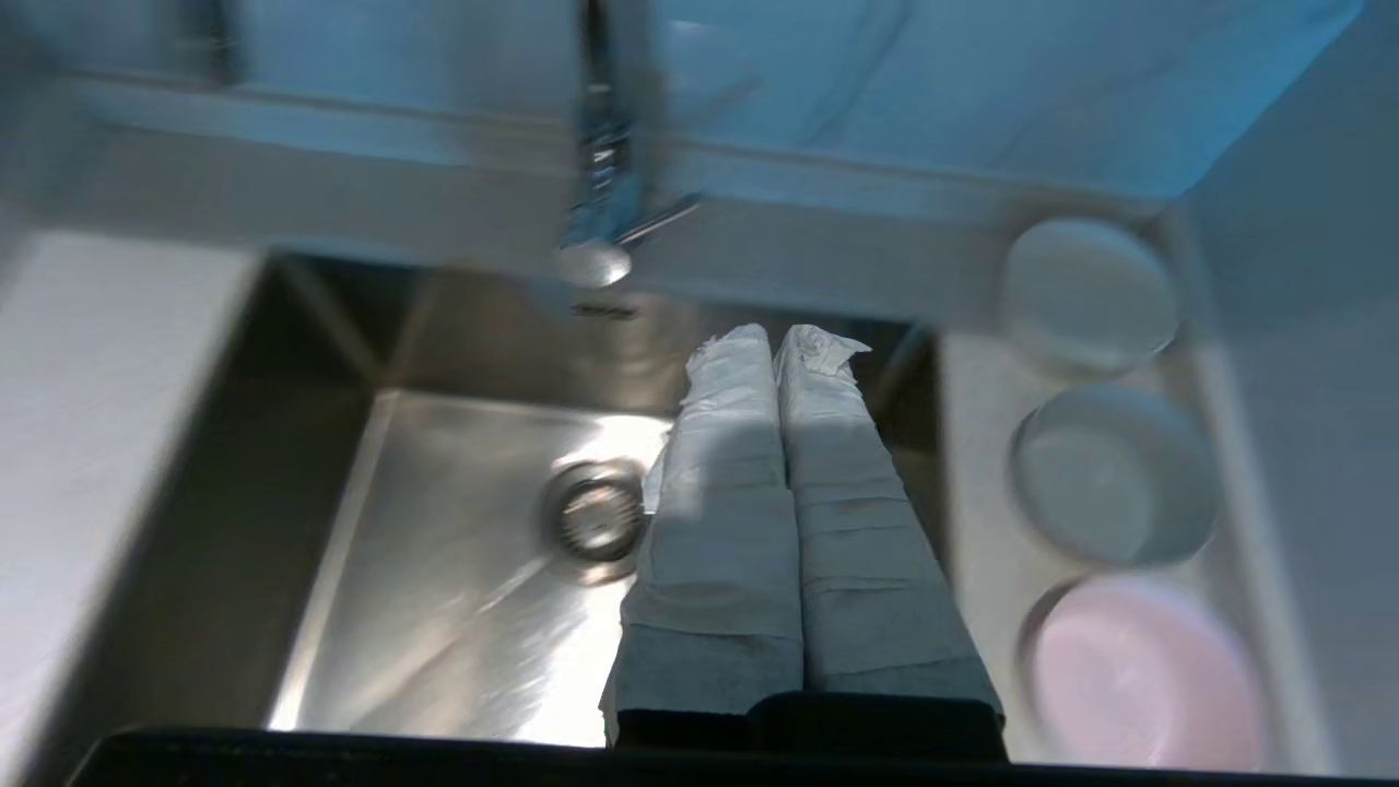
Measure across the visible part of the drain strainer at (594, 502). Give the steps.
Actual span ≈ 9.9 cm
Edges: (594, 462), (594, 563)
Span in pixels = 563 − 462 = 101 px
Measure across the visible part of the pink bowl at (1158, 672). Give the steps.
Actual span ≈ 13.6 cm
Edges: (1029, 668), (1254, 676)
Span in pixels = √((1254 − 1029)² + (676 − 668)²) = 225 px
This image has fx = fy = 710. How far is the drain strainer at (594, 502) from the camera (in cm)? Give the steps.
Distance = focal length × actual span / span in pixels = 710 × 9.9 / 101 = 69.6 cm
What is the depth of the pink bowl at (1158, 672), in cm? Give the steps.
Distance = focal length × actual span / span in pixels = 710 × 13.6 / 225 = 42.9 cm
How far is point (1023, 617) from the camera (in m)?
0.443
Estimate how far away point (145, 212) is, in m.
0.542
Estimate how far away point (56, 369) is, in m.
0.482
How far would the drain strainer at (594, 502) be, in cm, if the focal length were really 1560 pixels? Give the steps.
Distance = focal length × actual span / span in pixels = 1560 × 9.9 / 101 = 152.9 cm
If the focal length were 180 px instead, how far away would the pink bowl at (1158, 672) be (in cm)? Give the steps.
Distance = focal length × actual span / span in pixels = 180 × 13.6 / 225 = 10.9 cm
